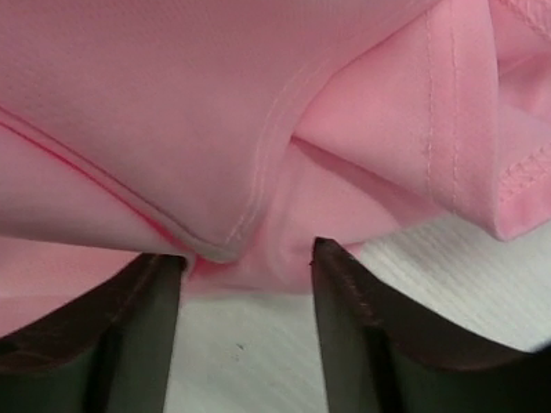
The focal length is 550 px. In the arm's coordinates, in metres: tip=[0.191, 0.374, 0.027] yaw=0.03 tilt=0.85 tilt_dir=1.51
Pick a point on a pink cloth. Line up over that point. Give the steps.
Pink cloth: pixel (220, 57)
Going straight down, the gripper lands at: (245, 249)
Offset right in the image ≈ -0.008 m
Offset up in the image ≈ 0.045 m
Image right, in the arm's axes = (cos(yaw), sin(yaw)) = (cos(0.03), sin(0.03)) = (1.000, 0.030)
Image up, in the arm's axes = (-sin(yaw), cos(yaw)) = (-0.030, 1.000)
Move = offset right × image right + offset up × image up = -0.008 × (1.000, 0.030) + 0.045 × (-0.030, 1.000) = (-0.009, 0.045) m
Target = tip + move = (0.191, 0.374) + (-0.009, 0.045) = (0.182, 0.419) m
Length of the move = √((-0.009)² + 0.045²) = 0.046 m
Lined up already (within 0.02 m)? 0.046 ≥ 0.02, so no
